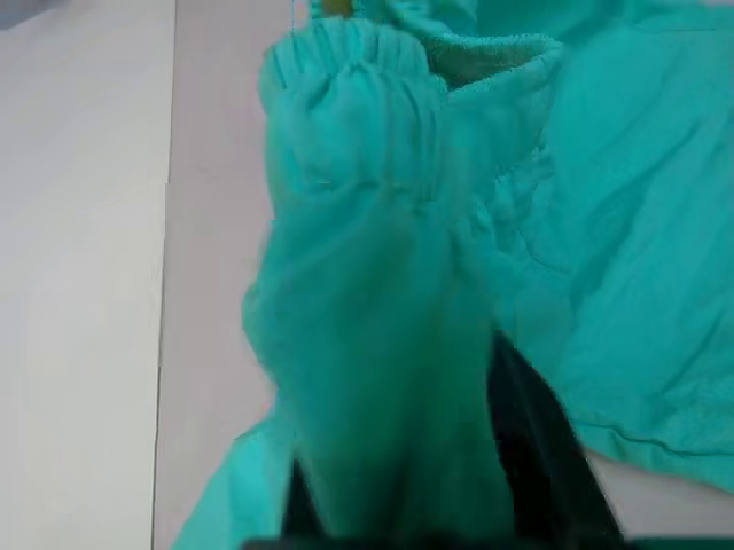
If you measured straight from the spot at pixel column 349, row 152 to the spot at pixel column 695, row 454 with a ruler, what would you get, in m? 0.176
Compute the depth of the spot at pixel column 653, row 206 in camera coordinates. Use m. 0.186
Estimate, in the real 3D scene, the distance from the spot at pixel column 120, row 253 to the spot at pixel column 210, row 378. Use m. 0.131
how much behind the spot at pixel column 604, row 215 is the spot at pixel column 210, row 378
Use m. 0.055
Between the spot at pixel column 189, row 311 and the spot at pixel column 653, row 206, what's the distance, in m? 0.245
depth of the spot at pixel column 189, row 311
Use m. 0.269
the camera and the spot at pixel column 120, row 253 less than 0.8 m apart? yes
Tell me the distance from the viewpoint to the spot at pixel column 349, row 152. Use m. 0.065
